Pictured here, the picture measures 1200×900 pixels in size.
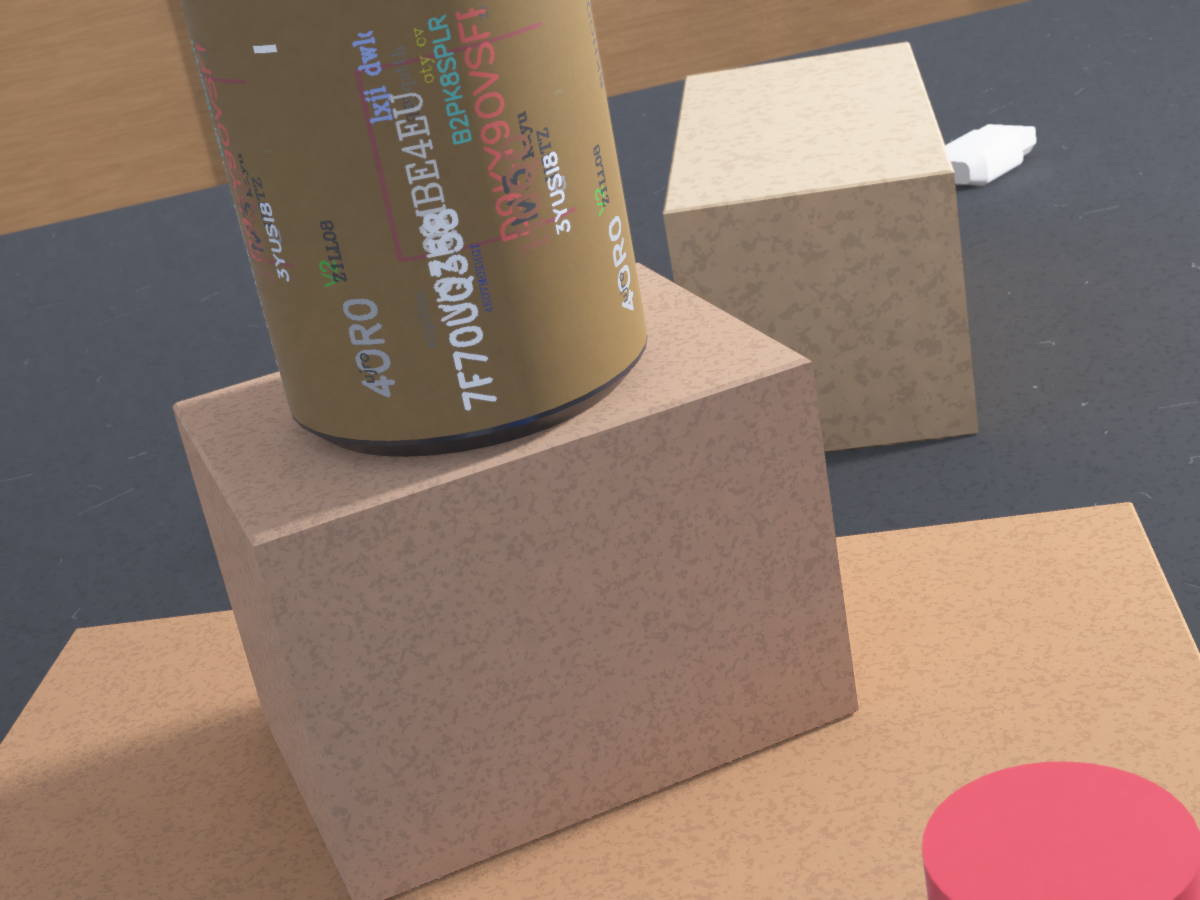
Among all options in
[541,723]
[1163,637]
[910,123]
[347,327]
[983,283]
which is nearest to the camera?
[347,327]

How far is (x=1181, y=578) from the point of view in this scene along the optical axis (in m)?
0.447

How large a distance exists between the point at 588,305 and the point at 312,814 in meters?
0.114

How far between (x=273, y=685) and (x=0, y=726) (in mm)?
191

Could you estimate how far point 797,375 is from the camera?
30.8cm

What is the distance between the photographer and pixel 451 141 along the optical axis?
0.894 ft

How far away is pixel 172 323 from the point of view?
0.786 m

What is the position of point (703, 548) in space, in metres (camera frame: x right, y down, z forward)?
(0.018, 0.017, 0.312)

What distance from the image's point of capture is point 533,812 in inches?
12.45

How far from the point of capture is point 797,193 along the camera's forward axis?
51.5cm

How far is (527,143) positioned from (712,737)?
11.7cm

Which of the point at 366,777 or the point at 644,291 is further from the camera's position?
the point at 644,291

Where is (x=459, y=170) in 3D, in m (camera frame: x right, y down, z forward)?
(-0.022, -0.043, 0.274)

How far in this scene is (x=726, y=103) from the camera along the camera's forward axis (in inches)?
24.60

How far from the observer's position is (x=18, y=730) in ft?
1.274

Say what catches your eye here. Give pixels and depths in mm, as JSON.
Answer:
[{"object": "plug", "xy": [989, 153], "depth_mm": 758}]

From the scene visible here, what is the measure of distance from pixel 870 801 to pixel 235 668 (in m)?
0.155

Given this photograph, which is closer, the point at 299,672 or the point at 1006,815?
the point at 1006,815
